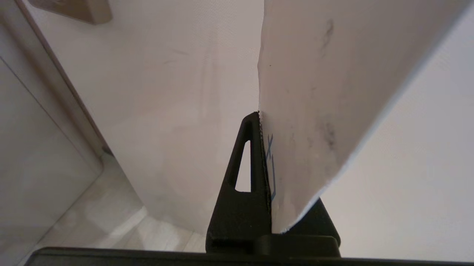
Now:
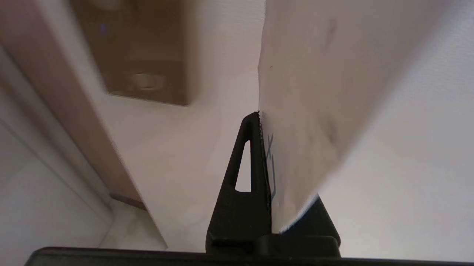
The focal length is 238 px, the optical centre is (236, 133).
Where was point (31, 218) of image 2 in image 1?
[20, 148]
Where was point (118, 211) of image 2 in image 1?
[108, 164]
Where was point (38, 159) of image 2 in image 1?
[29, 95]
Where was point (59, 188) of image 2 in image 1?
[48, 128]
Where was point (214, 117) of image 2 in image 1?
[124, 46]
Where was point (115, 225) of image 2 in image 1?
[103, 176]
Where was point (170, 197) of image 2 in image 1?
[118, 134]
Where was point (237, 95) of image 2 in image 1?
[134, 24]
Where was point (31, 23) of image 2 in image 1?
out of view
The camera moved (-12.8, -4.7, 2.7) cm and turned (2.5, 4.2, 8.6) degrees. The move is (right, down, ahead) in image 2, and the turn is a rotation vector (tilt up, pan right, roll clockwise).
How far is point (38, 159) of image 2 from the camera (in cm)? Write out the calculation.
In image 1: (29, 95)
Lens distortion: small
With the camera's turn undone = (29, 95) rotated by (-2.5, -4.2, -8.6) degrees = (-6, 138)
Shift in x = -6 - 38 = -44 px
Pixels from centre = -6 - 236 = -242 px
Depth = (focal length · move right - pixels from centre · move ahead) / shift = (238 · (-12.8) - (-242) · 2.7) / (-44) = (-3046.4 - (-653.4)) / (-44) = -2393 / (-44) = 54.4 cm
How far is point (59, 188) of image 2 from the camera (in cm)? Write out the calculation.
In image 1: (48, 128)
Lens distortion: small
With the camera's turn undone = (48, 128) rotated by (-2.5, -4.2, -8.6) degrees = (20, 170)
Shift in x = 20 - 59 = -39 px
Pixels from centre = 20 - 236 = -216 px
Depth = (focal length · move right - pixels from centre · move ahead) / shift = (238 · (-12.8) - (-216) · 2.7) / (-39) = (-3046.4 - (-583.2)) / (-39) = -2463.2 / (-39) = 63.2 cm
